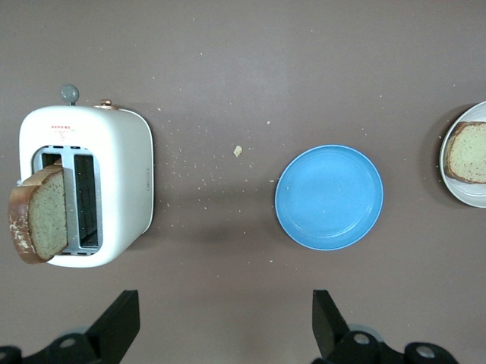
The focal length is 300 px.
What is the separation between the fingertips and the blue plate at [329, 189]?
[1] 32.8 inches [2] 16.7 inches [3] 8.5 inches
Answer: 2
Operator question: is the slice at [36, 205] to the gripper's left in this view?
[1] No [2] Yes
Answer: 2
To point the jaws dead-on at the toaster at [102, 143], how much should they move horizontally and vertically in the tool frame?
[1] left: 6.8 inches, down: 3.8 inches [2] left: 6.8 inches, up: 3.8 inches [3] right: 6.8 inches, up: 3.8 inches [4] right: 6.8 inches, down: 3.8 inches
Answer: 2
Which way in the onboard image, up or down, gets the tool pointing at the slice at [36, 205]?
[1] down [2] up
Answer: 2
Along the approach direction, how far is the slice at [36, 205] past the fingertips?
[1] 11.7 inches [2] 6.6 inches
Answer: 2
